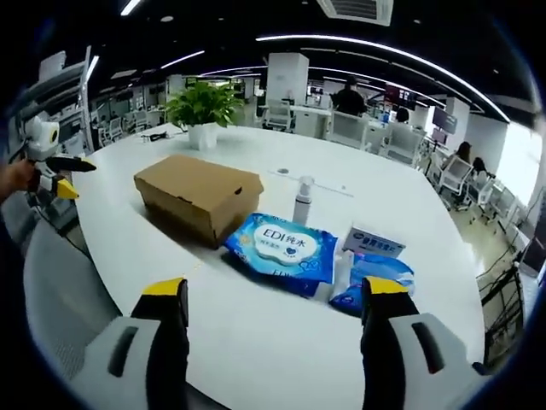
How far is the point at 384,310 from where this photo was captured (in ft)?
0.21

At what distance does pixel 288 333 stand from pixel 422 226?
19.16 inches

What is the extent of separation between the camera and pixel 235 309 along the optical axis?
227mm

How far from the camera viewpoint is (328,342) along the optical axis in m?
0.19

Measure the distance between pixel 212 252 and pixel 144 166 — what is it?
612 millimetres

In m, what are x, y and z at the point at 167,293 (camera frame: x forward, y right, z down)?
(0.080, -0.060, 0.051)

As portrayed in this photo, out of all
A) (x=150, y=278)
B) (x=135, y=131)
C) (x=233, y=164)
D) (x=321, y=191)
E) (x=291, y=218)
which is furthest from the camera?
(x=135, y=131)

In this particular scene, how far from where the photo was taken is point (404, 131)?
5.879 feet

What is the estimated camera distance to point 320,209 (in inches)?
17.57

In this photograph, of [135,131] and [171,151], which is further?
[135,131]

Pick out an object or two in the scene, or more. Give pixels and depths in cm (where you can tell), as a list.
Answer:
- spray bottle (302, 201): 32.2 cm
- small white carton (373, 245): 29.2 cm
- blue wipes pack (284, 248): 28.8 cm
- table (256, 359)

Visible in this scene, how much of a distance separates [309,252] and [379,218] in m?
0.28

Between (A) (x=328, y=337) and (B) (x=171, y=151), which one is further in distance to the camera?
(B) (x=171, y=151)

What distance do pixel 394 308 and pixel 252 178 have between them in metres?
0.34

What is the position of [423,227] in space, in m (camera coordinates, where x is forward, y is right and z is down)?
(0.401, 0.453, 0.075)

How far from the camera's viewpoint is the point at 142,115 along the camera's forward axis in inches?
158.61

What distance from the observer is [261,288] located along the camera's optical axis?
0.26 m

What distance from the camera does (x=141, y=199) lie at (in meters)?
0.44
